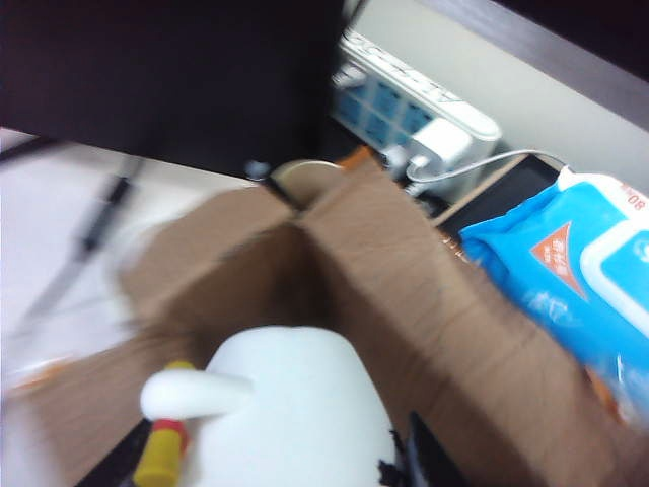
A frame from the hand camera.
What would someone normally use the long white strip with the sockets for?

It is used to plug in and power several electrical devices at once.

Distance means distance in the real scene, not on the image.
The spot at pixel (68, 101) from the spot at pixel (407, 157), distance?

roughly 11.8 inches

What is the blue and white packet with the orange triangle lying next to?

An open cardboard box

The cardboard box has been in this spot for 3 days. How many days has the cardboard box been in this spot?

The cardboard box has been in this spot for 3 days.

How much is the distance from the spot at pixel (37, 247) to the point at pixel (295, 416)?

roughly 15.7 inches

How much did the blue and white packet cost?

The photo can't tell

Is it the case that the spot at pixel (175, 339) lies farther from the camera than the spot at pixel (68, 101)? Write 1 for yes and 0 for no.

0

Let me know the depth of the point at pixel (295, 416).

roughly 3.2 inches

